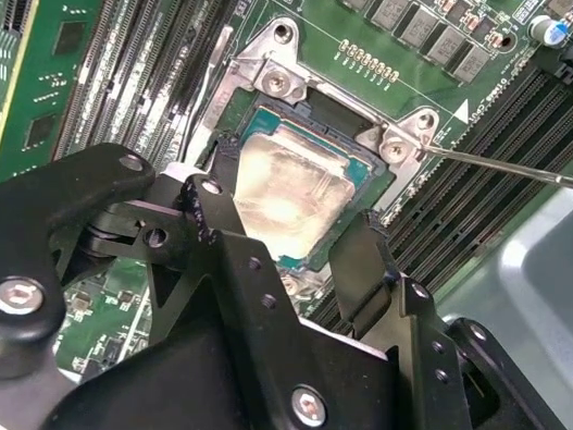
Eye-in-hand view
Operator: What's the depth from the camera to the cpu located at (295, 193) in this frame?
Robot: 15.1cm
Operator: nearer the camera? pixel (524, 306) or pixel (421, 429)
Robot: Pixel (421, 429)
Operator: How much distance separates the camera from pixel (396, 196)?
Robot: 16.3cm
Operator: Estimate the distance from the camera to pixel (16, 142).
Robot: 11.6cm
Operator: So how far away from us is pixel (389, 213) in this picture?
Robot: 16.7cm
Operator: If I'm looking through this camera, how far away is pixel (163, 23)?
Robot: 12.5cm
